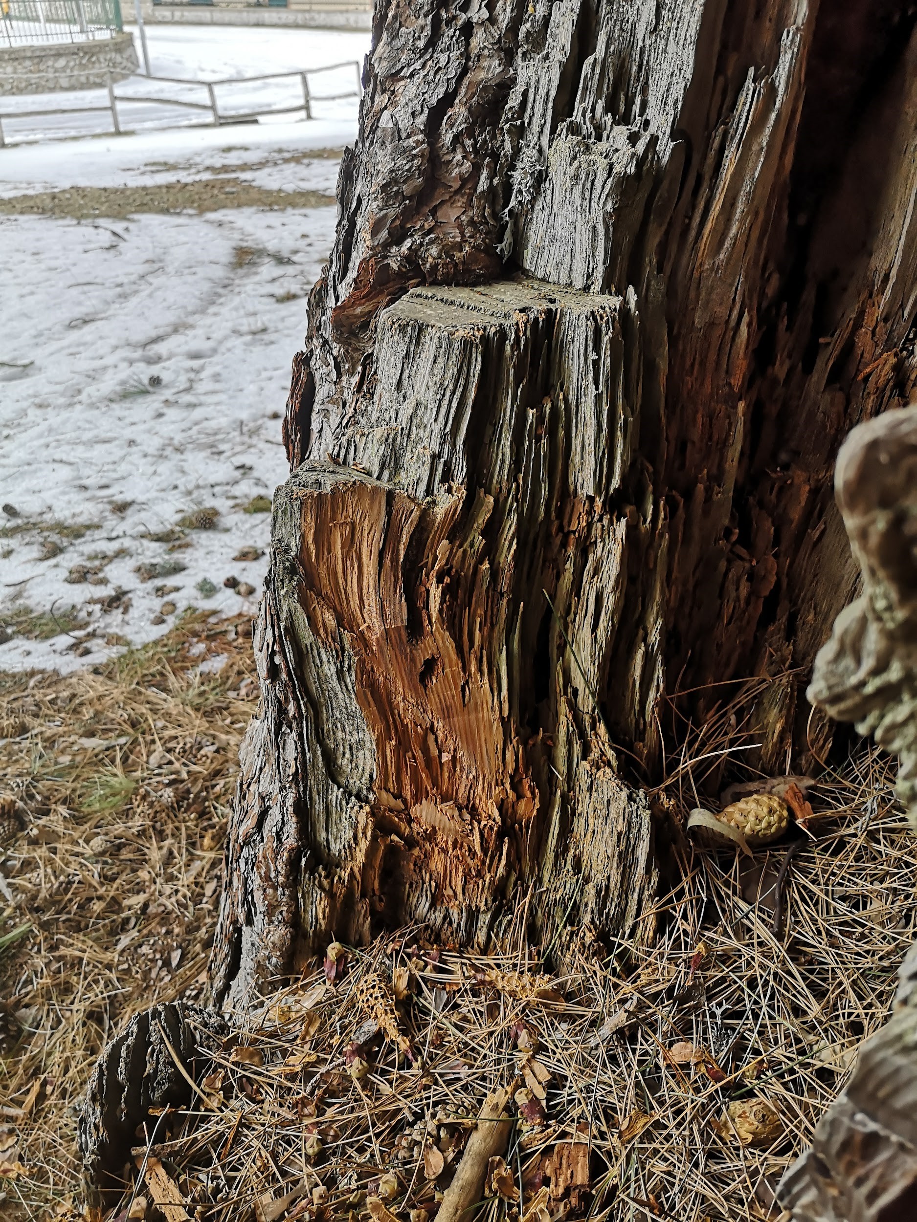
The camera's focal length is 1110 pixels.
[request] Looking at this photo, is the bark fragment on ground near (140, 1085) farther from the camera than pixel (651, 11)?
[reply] yes
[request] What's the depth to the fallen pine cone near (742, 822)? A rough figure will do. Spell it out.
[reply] six hundred ninety-three millimetres
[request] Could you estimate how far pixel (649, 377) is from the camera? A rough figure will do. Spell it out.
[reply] six hundred forty-four millimetres
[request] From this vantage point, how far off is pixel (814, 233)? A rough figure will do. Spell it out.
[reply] six hundred seventy-nine millimetres
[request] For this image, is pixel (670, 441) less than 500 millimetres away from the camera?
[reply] no
